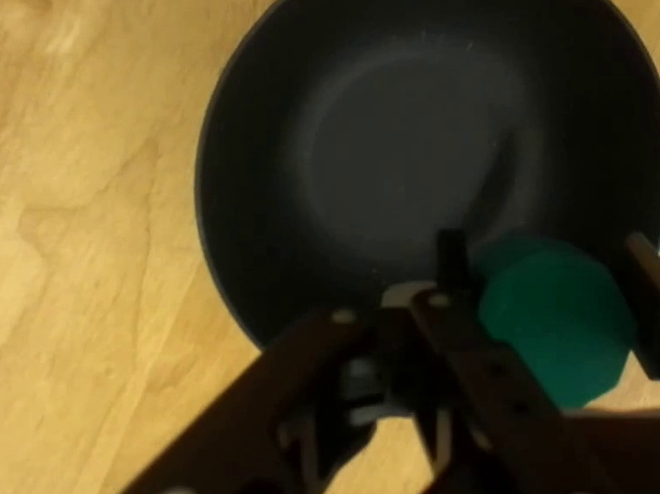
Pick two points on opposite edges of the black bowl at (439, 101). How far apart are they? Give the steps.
Physical size ≈ 15.9 cm
Edges: (197, 175), (650, 59)
Size in pixels = √((650 − 197)² + (175 − 59)²) = 468 px
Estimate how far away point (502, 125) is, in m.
0.286
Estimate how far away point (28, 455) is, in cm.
27.8
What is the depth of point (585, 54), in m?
0.238
